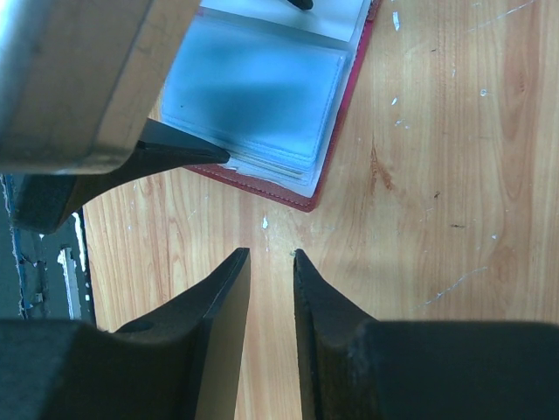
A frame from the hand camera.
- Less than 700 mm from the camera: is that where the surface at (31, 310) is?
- yes
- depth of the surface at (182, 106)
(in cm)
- It's 20.8 cm away.
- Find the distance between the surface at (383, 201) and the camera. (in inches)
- Roughly 7.7 in.
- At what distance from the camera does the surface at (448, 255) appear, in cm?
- Looks like 18.9 cm.
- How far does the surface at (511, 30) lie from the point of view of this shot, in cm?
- That's 16.6 cm.
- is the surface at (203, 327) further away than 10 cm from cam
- no
